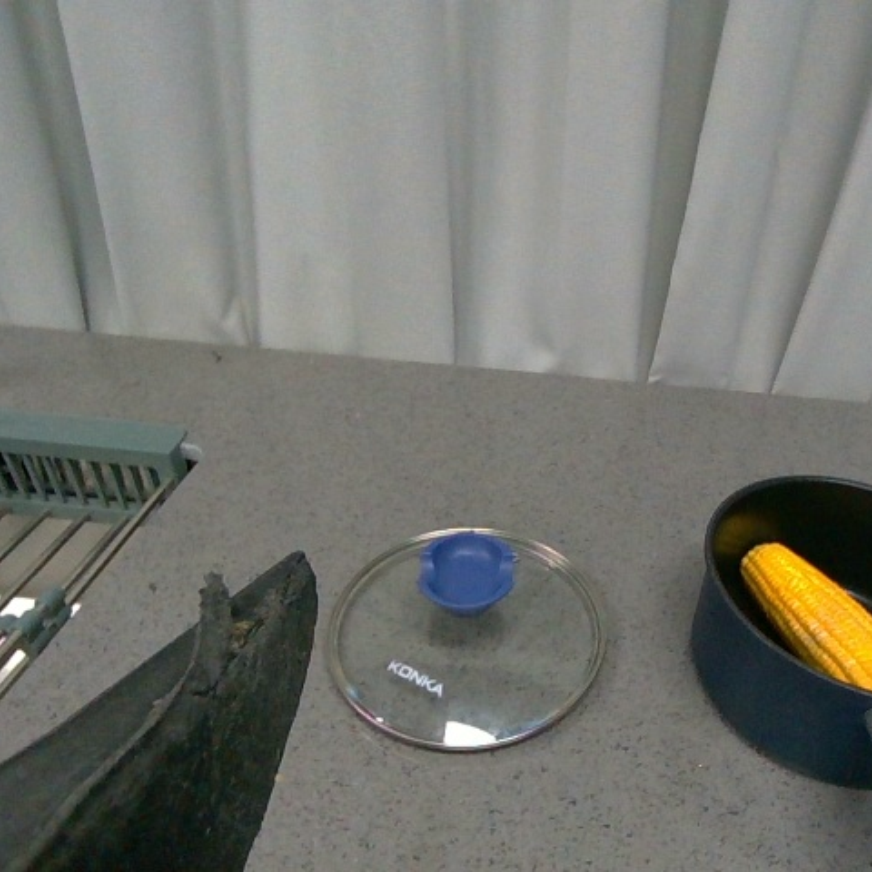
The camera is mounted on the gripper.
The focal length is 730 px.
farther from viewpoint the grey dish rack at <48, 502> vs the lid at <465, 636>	grey dish rack
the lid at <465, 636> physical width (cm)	17
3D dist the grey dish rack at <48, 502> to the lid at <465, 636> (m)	0.44
